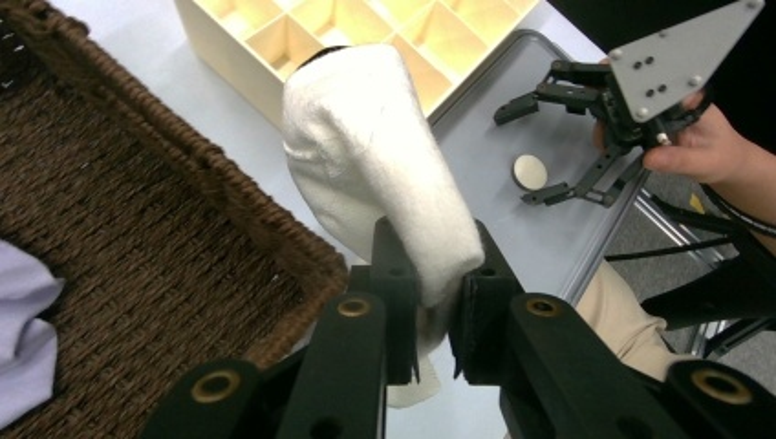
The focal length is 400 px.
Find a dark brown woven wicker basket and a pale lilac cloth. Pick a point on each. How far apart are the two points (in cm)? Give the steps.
Dark brown woven wicker basket: pixel (204, 278), depth ≈ 26.4 cm
Pale lilac cloth: pixel (30, 288), depth ≈ 21.8 cm
Offset in the image plane ≈ 7.6 cm
Depth offset = 26.4 - 21.8 = 4.6 cm
Distance = √(offset in the image plane² + depth offset²) = √(7.6² + 4.6²) = 8.9 cm
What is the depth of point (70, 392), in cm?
22.7
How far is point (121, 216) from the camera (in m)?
0.260
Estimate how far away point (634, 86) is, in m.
0.261
